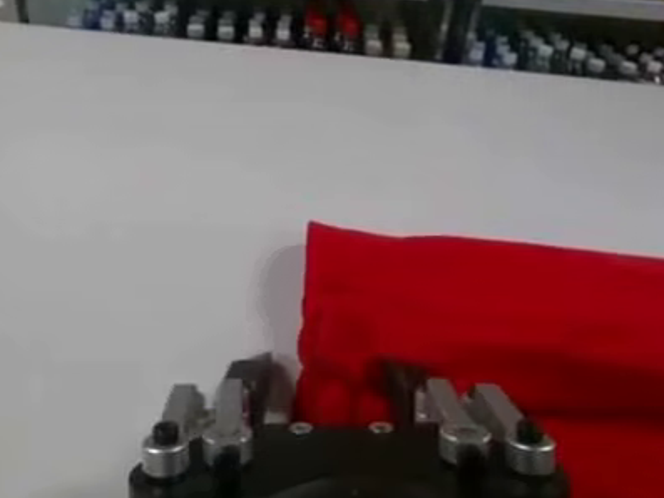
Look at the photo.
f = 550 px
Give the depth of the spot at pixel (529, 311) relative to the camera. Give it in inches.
approx. 10.6 inches
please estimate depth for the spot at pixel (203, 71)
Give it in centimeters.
approx. 48.4 centimeters
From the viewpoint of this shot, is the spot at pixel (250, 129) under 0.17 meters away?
no
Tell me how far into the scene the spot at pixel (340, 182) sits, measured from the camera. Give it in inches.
approx. 14.5 inches
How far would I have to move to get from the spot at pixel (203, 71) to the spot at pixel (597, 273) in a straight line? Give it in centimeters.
approx. 36.1 centimeters
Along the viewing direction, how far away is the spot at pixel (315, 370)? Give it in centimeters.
approx. 23.5 centimeters
